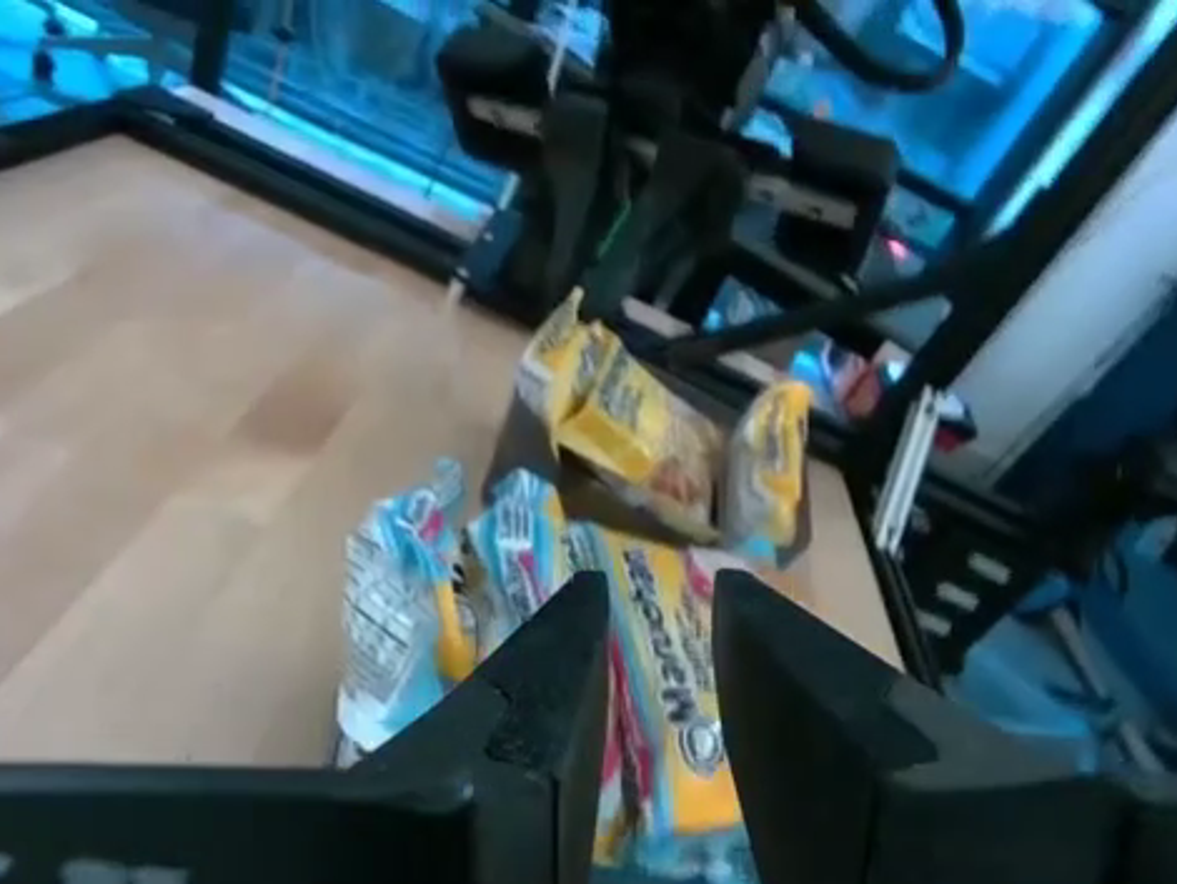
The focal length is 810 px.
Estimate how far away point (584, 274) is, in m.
0.312
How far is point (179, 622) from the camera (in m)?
0.349
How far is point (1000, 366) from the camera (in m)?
3.335
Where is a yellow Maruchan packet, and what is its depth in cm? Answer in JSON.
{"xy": [765, 452], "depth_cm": 49.6}
